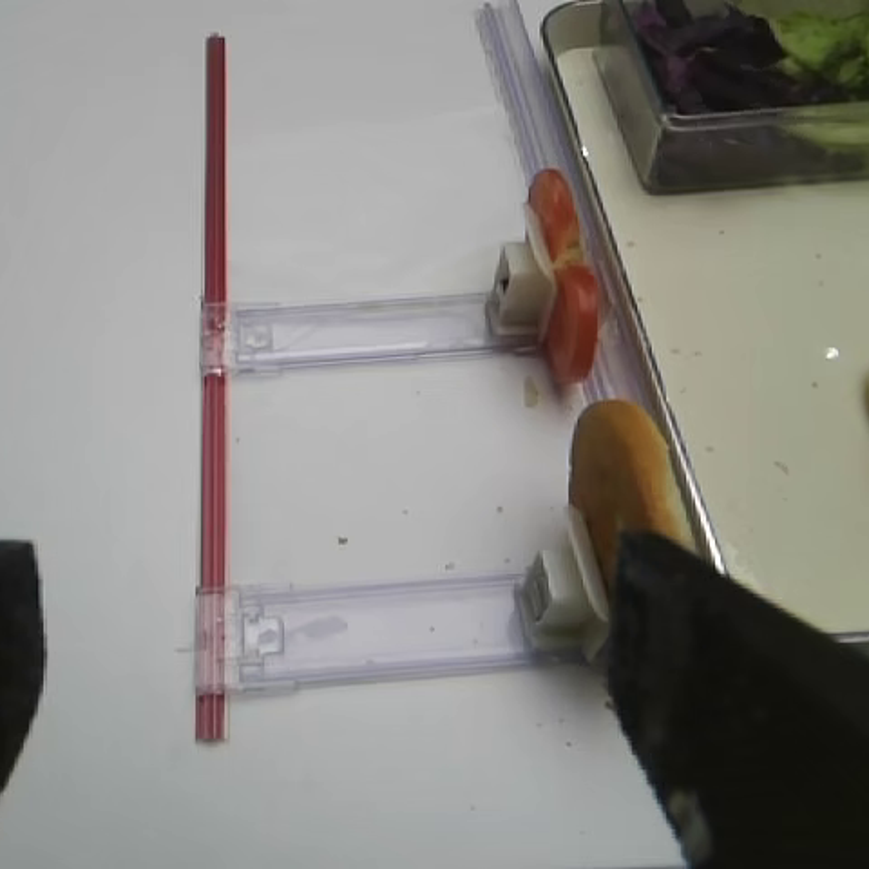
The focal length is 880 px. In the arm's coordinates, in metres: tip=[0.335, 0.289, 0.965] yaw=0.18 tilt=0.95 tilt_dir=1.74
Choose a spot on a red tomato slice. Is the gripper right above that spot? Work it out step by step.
Red tomato slice: at (574, 324)
Going straight down, the gripper lands at: (319, 823)
Error right in the picture ≈ 0.100 m
Error up in the picture ≈ 0.164 m
Picture right, in the arm's axes = (cos(yaw), sin(yaw)) = (cos(0.18), sin(0.18)) = (0.984, 0.179)
Picture up, in the arm's axes = (-sin(yaw), cos(yaw)) = (-0.179, 0.984)
Move = error right × picture right + error up × picture up = 0.100 × (0.984, 0.179) + 0.164 × (-0.179, 0.984) = (0.069, 0.179) m
Target = tip + move = (0.335, 0.289) + (0.069, 0.179) = (0.404, 0.468) m
Distance to move = √(0.069² + 0.179²) = 0.192 m
Lined up (within 0.02 m)? 0.192 ≥ 0.02, so no
